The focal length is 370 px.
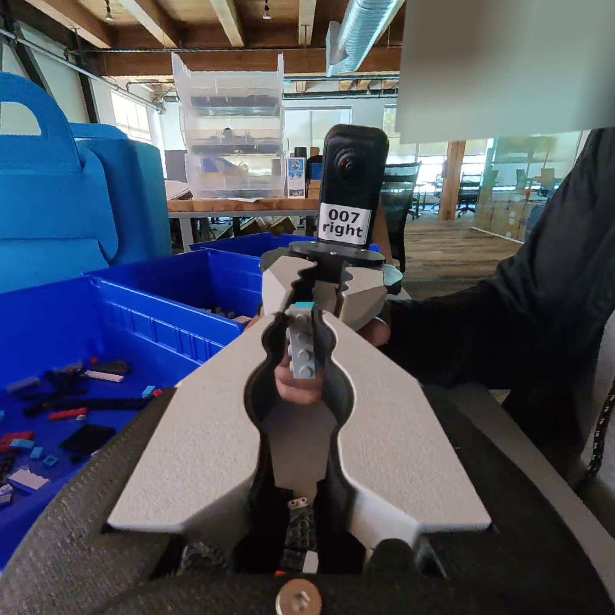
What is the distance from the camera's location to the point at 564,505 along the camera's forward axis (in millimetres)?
256

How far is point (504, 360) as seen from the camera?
0.40 meters

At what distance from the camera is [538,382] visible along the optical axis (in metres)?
0.39

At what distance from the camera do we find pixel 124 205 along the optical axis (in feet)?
1.75

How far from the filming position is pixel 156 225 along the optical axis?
2.024 feet

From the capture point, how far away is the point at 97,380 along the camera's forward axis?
1.367 feet

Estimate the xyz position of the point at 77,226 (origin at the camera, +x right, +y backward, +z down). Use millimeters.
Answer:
(-316, -516, -106)

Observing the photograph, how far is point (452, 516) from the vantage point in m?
0.06

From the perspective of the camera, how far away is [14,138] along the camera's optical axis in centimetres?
47.5

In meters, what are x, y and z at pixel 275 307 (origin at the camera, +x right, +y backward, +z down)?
(-0.015, -0.177, 0.001)

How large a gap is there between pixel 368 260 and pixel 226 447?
0.21 m

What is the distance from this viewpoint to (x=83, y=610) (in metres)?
0.05

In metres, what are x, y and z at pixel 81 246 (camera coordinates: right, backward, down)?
(-0.317, -0.526, -0.080)
